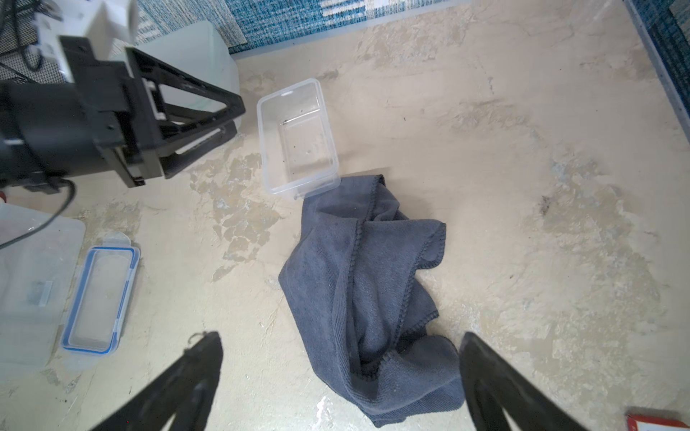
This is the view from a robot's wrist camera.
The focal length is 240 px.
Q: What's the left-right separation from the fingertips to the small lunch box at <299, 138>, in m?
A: left: 0.063
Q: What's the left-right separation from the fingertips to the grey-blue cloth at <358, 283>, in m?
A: right: 0.014
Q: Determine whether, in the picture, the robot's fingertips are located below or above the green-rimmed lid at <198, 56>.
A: Below.
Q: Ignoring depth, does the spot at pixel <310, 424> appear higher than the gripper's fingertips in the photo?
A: No.
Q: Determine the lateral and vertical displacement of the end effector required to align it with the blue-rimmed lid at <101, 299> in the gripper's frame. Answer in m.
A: left: 0.349 and down: 0.172
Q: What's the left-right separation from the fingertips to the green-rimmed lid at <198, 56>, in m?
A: left: 0.195
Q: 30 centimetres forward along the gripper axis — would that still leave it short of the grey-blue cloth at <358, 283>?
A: No.
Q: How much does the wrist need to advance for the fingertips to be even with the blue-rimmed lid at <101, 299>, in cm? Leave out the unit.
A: 19.7
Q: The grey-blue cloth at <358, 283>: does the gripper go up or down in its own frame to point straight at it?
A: down
